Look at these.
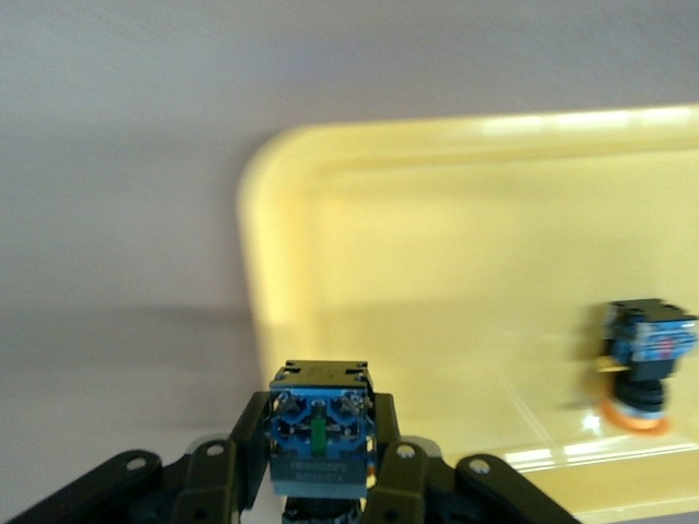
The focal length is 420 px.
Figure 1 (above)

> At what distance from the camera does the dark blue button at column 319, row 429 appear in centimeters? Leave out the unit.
13.6
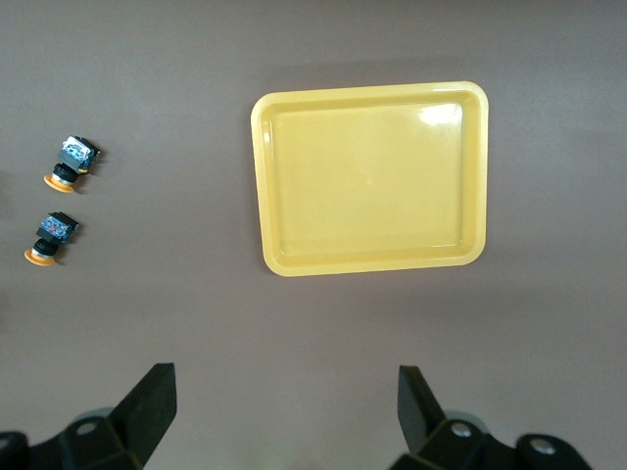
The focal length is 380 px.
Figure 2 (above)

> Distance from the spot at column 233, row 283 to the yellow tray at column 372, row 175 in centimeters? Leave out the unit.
27.3
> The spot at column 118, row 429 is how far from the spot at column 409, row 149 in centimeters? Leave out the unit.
52.7
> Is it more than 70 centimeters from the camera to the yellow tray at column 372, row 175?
No
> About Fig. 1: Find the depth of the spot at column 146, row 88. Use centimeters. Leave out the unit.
18.9
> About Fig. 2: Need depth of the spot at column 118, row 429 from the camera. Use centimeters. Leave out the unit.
11.2
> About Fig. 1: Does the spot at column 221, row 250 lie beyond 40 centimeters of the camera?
No
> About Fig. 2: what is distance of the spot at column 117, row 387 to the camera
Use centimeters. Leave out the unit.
63.3
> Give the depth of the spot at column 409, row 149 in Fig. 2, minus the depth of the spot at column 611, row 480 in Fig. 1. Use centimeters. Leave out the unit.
27.1
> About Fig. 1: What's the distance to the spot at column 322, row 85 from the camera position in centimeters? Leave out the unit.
19.6
